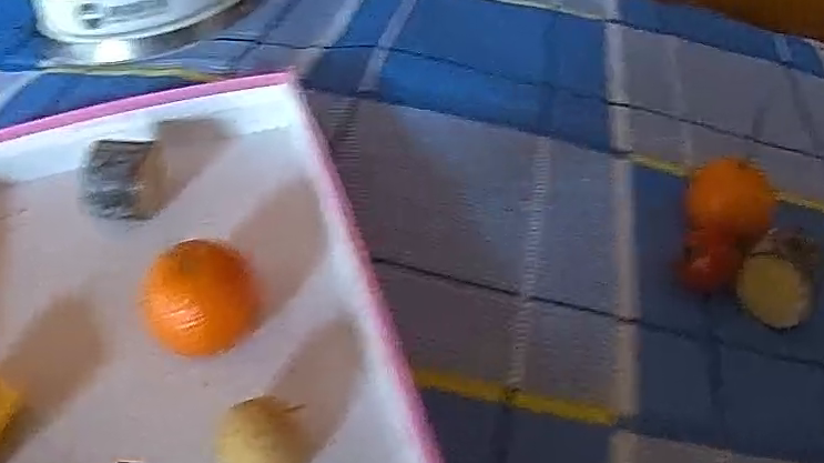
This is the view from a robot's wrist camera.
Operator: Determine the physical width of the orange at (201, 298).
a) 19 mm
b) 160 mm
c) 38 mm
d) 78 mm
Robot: c) 38 mm
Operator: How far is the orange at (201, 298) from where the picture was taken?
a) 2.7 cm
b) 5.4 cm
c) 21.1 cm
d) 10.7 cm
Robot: c) 21.1 cm
